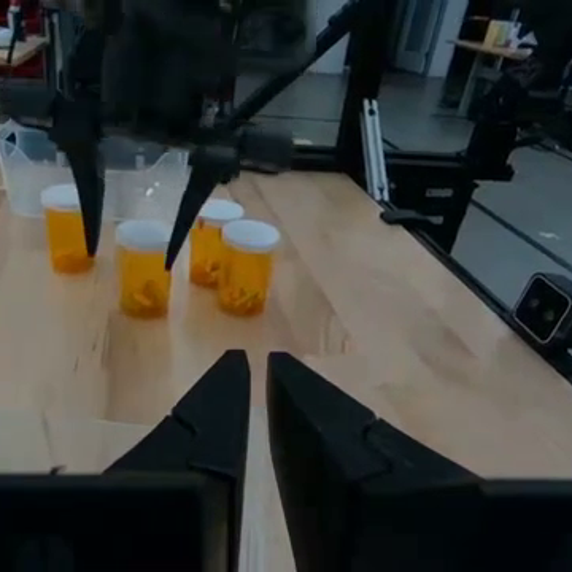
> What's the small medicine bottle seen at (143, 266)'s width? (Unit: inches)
Maybe 1.4 in.
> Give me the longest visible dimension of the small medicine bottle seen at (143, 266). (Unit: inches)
Looks like 3.0 in.
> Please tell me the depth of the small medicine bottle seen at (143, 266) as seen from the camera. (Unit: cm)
Its depth is about 38.0 cm.
